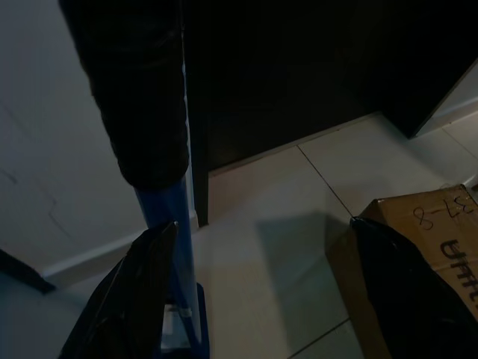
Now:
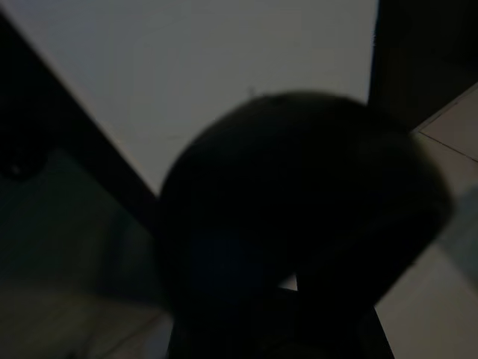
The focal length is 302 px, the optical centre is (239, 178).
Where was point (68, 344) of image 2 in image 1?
out of view
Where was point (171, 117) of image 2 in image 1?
out of view
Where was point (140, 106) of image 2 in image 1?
out of view
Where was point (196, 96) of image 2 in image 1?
out of view
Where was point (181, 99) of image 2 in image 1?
out of view
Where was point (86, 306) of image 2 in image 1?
out of view
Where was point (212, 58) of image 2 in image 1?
out of view
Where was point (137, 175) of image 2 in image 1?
out of view
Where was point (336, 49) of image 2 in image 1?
out of view
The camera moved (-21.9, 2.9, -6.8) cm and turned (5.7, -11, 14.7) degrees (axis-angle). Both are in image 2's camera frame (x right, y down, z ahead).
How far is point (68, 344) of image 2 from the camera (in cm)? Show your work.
Same point in image 1: out of view, so can't triangulate
Depth ≈ 85.7 cm
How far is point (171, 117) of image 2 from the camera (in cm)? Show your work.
Same point in image 1: out of view, so can't triangulate
Depth ≈ 30.6 cm
